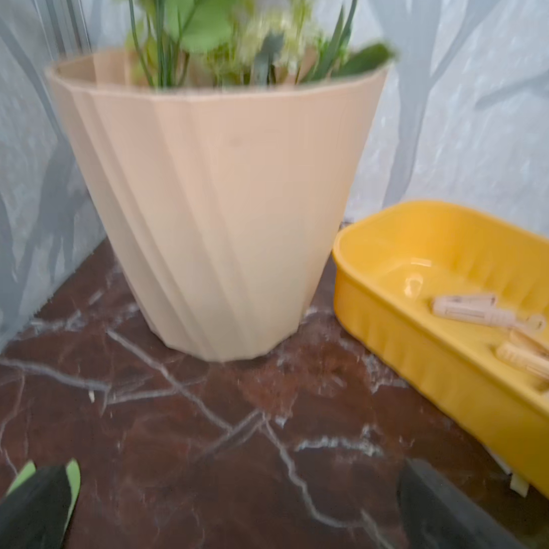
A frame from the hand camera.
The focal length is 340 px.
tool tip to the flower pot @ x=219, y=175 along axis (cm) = 9.5
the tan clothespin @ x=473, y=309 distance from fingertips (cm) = 28.0
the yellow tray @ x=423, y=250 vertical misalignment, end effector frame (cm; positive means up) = -3.4
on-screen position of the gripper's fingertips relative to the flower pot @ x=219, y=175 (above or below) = below
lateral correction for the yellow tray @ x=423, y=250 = right
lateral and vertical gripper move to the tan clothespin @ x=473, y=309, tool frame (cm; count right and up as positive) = 20.4, -5.6
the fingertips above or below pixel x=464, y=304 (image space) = below
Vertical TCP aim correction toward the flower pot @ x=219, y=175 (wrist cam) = up
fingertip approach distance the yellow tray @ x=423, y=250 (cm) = 25.8
